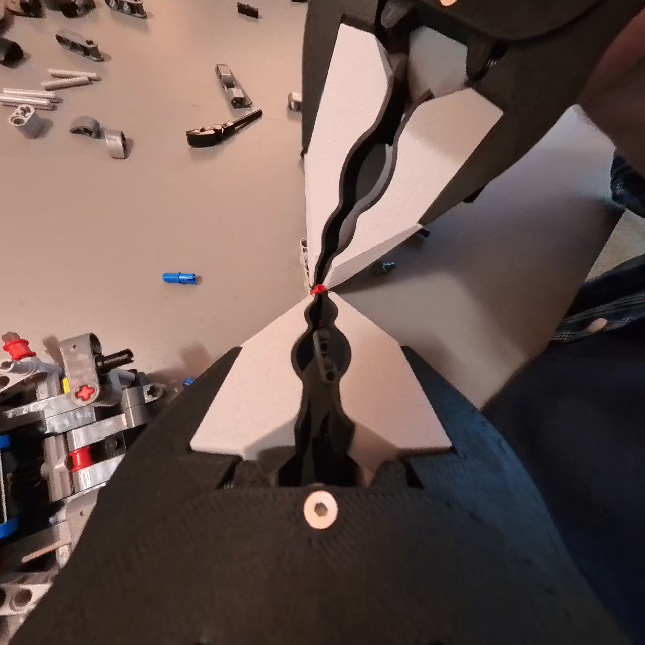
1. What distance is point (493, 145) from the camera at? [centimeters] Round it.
9 centimeters.
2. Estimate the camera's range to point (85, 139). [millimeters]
157 millimeters.
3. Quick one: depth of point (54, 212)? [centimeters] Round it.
14 centimeters.
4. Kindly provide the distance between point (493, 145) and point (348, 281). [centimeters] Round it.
10 centimeters.
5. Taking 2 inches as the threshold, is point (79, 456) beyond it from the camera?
Yes.
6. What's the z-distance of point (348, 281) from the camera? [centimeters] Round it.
17 centimeters.
